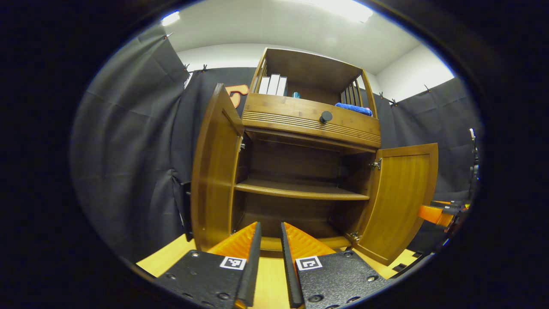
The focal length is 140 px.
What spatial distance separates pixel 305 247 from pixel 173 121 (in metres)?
1.088

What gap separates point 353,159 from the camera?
2.096ft

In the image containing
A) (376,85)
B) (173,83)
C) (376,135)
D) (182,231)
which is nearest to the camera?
(376,135)

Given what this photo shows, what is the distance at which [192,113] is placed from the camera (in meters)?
0.857

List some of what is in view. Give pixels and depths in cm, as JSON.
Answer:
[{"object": "wooden shoe cabinet", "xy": [309, 124], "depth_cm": 44.3}, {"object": "blue cloth", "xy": [353, 108], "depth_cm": 47.7}, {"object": "black knob", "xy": [325, 116], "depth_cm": 41.4}]

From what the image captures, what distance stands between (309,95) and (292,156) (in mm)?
472

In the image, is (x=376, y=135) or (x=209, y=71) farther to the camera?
(x=209, y=71)

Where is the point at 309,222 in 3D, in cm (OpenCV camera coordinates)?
(23.4, 47.7, 77.5)

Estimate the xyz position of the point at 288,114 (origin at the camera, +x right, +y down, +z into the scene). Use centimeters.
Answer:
(5.3, -16.6, 44.7)

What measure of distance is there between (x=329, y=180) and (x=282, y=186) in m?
0.384

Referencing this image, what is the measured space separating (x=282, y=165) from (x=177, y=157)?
2.434 ft

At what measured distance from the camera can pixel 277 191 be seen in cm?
43.8

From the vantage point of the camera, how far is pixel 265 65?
1.939 ft

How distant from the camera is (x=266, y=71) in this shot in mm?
676

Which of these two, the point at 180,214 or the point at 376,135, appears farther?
the point at 180,214

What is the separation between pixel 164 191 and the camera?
2.297ft

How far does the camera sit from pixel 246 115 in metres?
0.442

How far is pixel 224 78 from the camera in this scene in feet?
2.814
